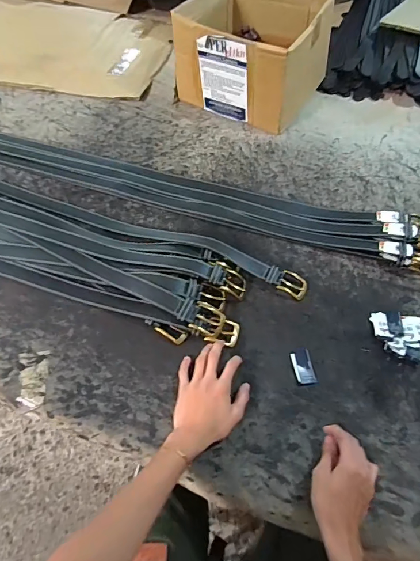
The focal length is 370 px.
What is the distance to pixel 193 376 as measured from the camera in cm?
60.6

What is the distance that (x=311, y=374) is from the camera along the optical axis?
62.2cm

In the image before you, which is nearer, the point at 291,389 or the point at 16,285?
the point at 291,389

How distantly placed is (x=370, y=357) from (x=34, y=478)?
1.14m

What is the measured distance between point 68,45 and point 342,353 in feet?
4.49

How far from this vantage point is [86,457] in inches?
50.15

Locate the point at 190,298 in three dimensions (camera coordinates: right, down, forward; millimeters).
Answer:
(-33, 30, 666)

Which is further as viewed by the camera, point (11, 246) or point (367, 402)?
point (11, 246)

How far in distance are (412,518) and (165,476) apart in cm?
34.3

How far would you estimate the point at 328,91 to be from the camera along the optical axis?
1.14 meters

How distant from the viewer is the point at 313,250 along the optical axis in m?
0.77

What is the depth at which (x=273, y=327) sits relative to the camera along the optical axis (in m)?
0.68

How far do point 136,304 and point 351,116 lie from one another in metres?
0.84

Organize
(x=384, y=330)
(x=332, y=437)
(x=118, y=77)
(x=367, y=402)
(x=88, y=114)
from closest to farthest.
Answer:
(x=332, y=437) → (x=367, y=402) → (x=384, y=330) → (x=88, y=114) → (x=118, y=77)

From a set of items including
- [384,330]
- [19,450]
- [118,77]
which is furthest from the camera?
[19,450]

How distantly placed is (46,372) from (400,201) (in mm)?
828

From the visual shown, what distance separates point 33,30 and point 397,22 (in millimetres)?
1294

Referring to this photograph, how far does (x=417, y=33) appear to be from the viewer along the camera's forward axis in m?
1.18

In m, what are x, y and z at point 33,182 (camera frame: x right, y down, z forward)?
(-0.409, -0.231, 0.895)

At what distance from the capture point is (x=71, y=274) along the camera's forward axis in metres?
0.73

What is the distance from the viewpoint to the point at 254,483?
53.9cm

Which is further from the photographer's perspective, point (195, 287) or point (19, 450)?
point (19, 450)

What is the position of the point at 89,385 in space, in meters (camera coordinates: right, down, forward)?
(-0.191, 0.167, 0.621)
